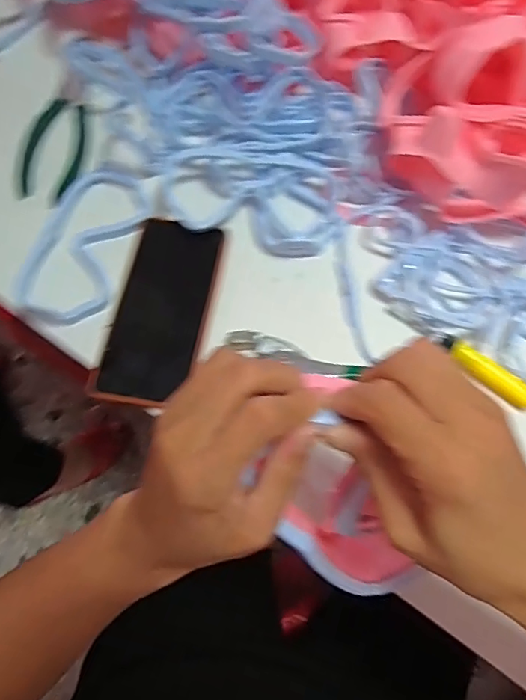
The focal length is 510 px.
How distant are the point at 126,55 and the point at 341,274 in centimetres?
31.1

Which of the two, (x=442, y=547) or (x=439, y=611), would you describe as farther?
(x=439, y=611)

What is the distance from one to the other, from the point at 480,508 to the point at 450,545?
0.80 inches

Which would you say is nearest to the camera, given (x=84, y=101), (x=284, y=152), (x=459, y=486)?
(x=459, y=486)

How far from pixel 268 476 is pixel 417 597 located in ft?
0.65

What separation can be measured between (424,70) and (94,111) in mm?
315

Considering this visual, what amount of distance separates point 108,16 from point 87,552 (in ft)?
1.91

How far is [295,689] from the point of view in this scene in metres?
0.60

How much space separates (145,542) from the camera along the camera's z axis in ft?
0.86

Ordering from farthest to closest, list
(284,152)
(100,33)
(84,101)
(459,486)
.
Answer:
(100,33) → (84,101) → (284,152) → (459,486)

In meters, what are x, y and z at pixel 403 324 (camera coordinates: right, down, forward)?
(0.119, -0.022, 0.428)

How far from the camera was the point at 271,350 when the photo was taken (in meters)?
0.41

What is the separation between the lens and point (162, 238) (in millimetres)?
461

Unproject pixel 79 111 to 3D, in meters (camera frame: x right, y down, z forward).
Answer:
(-0.180, -0.236, 0.503)

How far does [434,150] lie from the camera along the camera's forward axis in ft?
1.30

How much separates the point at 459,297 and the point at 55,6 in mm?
519

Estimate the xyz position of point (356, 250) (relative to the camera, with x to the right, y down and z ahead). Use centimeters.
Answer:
(8.4, -8.9, 44.9)

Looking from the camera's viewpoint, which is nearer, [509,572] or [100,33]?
[509,572]

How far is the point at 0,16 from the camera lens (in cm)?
53.3

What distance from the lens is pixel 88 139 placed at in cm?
49.5

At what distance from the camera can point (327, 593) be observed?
0.63 meters

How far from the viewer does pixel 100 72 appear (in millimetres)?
490
